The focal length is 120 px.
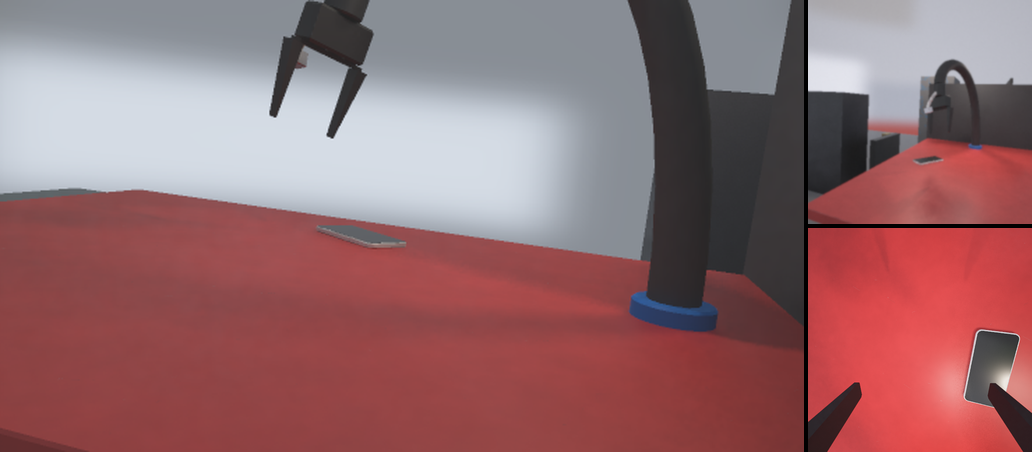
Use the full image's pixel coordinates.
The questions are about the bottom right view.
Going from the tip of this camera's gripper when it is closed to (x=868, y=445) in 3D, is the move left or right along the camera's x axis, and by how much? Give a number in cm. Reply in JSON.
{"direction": "left", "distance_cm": 15.5}

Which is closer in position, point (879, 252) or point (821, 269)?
point (879, 252)

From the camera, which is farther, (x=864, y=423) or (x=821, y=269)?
(x=864, y=423)

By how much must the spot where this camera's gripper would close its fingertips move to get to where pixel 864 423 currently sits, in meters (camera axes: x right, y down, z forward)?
(-0.161, 0.197, 0.238)

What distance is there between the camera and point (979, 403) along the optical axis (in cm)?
24.3

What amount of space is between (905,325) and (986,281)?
0.181m

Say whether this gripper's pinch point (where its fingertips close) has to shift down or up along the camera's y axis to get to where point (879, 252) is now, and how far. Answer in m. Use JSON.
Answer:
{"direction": "up", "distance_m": 0.231}

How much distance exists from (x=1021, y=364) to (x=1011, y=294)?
0.133 metres

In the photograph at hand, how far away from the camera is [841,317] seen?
11.93 inches

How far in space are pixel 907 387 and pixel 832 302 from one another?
289 millimetres

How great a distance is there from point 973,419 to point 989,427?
0.035 meters

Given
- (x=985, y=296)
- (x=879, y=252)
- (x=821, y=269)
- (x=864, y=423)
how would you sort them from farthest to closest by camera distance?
(x=864, y=423) > (x=821, y=269) > (x=879, y=252) > (x=985, y=296)

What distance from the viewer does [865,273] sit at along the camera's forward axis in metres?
0.270

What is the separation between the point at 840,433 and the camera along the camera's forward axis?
1.201 feet

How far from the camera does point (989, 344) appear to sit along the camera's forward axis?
0.223 metres

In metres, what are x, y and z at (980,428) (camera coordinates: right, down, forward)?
(0.133, 0.195, 0.259)

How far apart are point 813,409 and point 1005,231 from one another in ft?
2.179

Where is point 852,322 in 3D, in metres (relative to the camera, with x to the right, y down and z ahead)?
(-0.172, -0.045, 0.297)

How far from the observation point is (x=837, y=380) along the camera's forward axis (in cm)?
33.8

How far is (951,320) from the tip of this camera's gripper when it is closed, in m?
0.175

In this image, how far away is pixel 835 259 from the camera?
283 mm

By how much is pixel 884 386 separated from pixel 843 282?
10.93 inches

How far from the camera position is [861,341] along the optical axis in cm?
29.9

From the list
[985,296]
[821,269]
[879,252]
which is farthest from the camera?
[821,269]

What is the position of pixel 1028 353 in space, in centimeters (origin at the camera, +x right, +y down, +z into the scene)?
(20.2, 2.5, 21.7)

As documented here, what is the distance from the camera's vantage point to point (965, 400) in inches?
10.15

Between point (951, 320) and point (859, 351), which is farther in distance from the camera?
point (859, 351)
